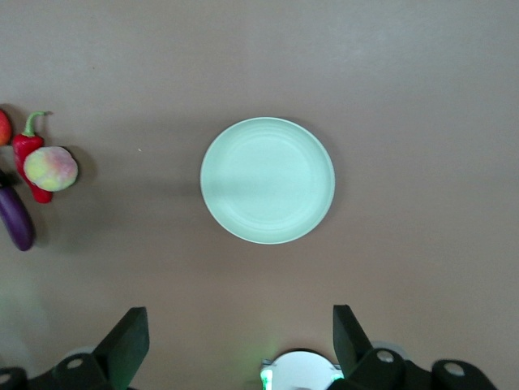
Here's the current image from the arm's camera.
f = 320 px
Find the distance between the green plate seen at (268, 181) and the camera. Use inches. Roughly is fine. 22 inches
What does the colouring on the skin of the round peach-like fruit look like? It is a mottled blend of pale yellow-green and pinkish red.
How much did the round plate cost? The photo can't show what the plate cost, so I can't tell.
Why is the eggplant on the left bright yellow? The eggplant isn't yellow; it is dark purple.
